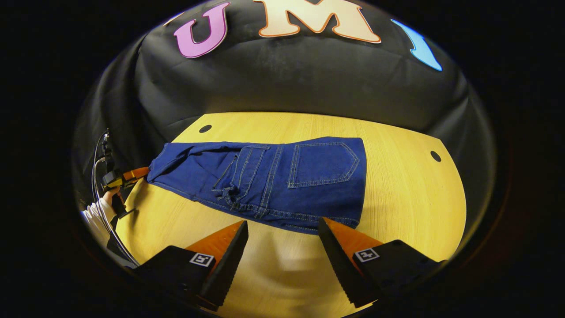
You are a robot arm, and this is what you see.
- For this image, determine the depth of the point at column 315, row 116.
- 47 cm
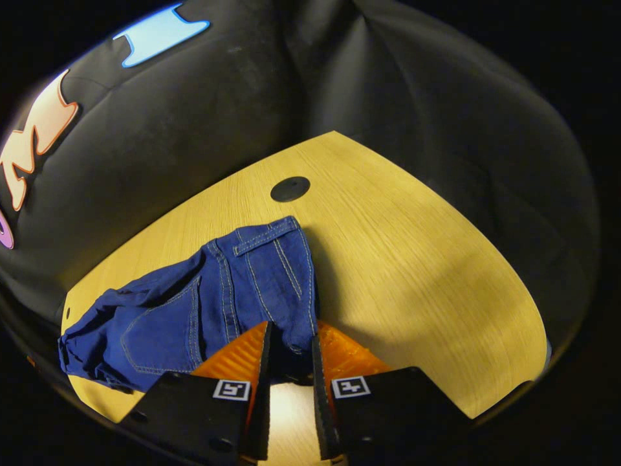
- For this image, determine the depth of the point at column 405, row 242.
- 17 cm
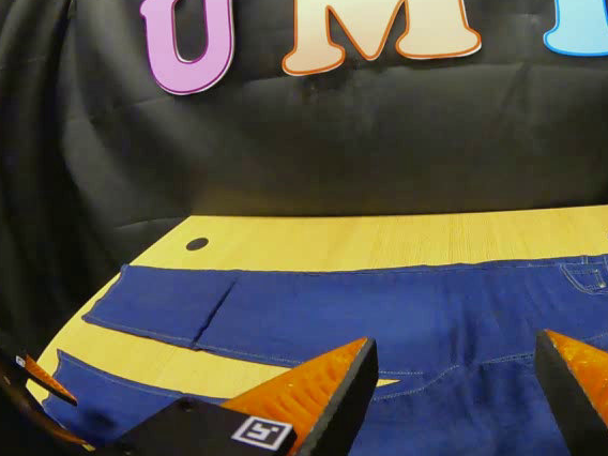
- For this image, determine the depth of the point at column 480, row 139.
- 46 cm
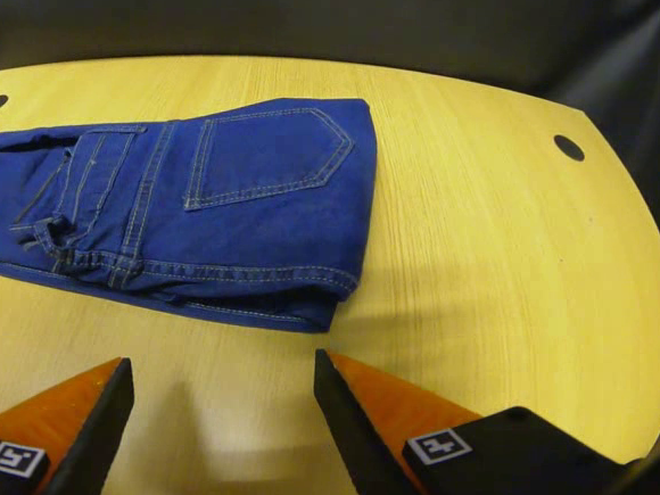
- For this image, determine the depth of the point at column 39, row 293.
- 22 cm
